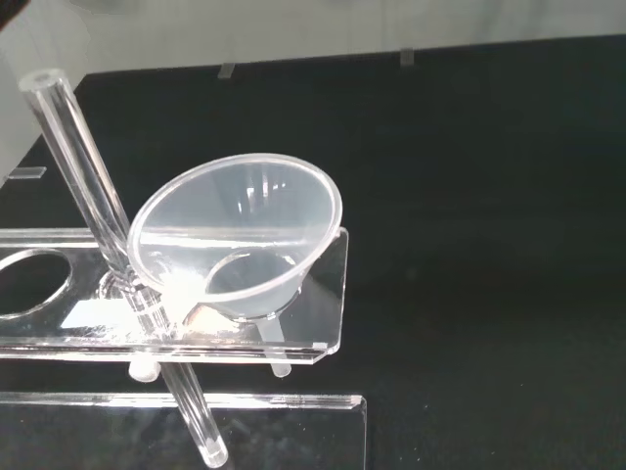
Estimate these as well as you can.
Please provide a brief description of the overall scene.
A translucent funnel rests in a clear plastic rack that has round holes. A clear rod or tube leans diagonally through the rack beside it. The items are on a dark surface, with a pale grey area visible behind it.
Is the surface at (79, 275) further away from the camera than the surface at (318, 71)?
no
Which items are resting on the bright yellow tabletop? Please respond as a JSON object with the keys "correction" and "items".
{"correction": "The tabletop is black, not bright yellow.", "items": ["clear plastic rack holding a funnel and a clear rod or tube"]}
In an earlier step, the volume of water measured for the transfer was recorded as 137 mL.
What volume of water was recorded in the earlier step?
137 mL of water.
Based on this photo, what's the distance between the funnel located at (236, 240) and the surface at (300, 328)?
56 mm
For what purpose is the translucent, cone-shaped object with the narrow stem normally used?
It is normally used to guide liquid or powder into a container with a narrow opening.
